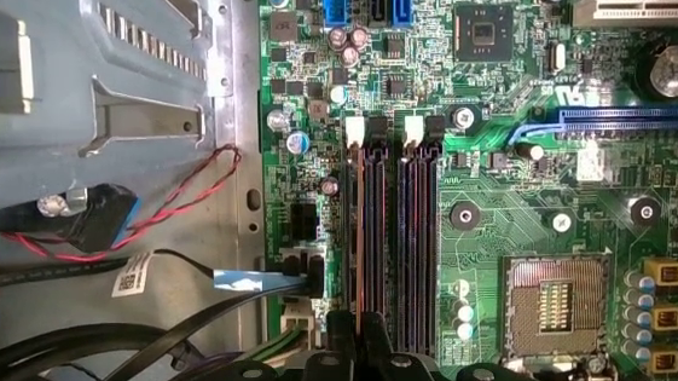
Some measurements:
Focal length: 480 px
Prompt: Is the CPU socket more than 90 millimeters wide, edge to edge?
(A) No (B) Yes
Response: (A)

Prompt: what depth is the CPU socket at
(A) 387 millimeters (B) 195 millimeters
Response: (B)

